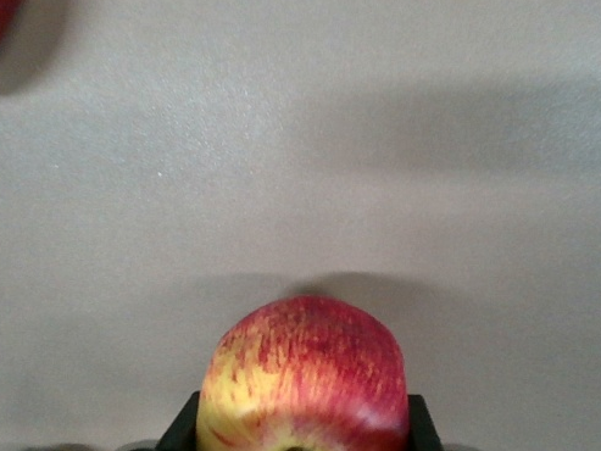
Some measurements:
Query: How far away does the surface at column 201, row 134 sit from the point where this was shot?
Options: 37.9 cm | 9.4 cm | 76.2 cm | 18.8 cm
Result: 18.8 cm
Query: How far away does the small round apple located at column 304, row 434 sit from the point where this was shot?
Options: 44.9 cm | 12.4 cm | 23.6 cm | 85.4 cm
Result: 12.4 cm
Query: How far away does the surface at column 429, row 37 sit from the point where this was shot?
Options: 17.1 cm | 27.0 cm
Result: 17.1 cm
